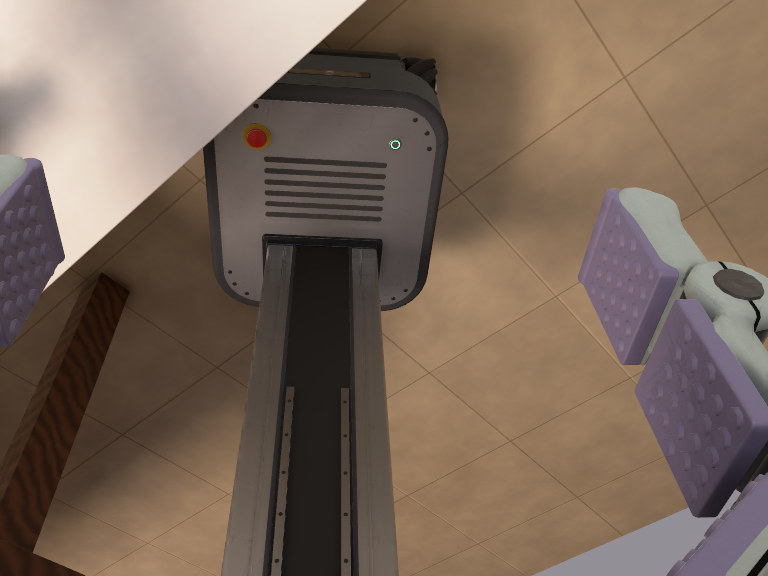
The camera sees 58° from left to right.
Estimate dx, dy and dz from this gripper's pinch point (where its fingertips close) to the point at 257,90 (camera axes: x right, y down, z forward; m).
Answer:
(-0.097, -0.154, 0.450)

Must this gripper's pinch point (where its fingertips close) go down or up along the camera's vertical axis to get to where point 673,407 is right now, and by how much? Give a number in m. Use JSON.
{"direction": "down", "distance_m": 0.033}

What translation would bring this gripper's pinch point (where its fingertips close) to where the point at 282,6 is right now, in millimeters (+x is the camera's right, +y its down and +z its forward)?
(-70, -208, 408)

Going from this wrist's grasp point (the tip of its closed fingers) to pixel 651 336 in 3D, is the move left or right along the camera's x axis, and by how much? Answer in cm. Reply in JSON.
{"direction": "right", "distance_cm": 5.8}

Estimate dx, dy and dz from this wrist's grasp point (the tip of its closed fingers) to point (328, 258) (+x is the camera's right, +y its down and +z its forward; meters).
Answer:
(-0.089, -0.039, 1.107)

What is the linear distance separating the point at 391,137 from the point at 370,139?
0.116 ft

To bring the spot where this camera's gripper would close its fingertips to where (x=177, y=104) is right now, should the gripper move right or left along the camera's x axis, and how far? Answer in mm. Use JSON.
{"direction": "left", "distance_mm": 166}

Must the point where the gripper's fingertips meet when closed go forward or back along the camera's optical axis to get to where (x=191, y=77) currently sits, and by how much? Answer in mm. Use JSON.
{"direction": "forward", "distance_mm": 440}

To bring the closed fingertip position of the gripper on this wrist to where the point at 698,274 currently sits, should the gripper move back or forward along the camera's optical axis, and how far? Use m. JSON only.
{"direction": "back", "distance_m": 0.025}

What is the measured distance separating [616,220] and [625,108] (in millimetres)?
1410

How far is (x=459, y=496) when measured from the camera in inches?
88.59

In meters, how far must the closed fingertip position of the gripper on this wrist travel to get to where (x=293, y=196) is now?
1.10

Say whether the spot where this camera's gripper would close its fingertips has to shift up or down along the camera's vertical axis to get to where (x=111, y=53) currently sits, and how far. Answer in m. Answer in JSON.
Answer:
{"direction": "up", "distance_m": 0.177}

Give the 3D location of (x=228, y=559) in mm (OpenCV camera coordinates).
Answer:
(-176, 307, 783)

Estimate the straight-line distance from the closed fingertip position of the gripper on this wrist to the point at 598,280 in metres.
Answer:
0.06

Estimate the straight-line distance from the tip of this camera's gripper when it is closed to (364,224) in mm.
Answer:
1135

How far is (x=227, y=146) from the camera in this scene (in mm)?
1159

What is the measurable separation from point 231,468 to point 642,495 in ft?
4.40

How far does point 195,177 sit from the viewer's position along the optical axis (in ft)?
4.83

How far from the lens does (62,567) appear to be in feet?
3.52
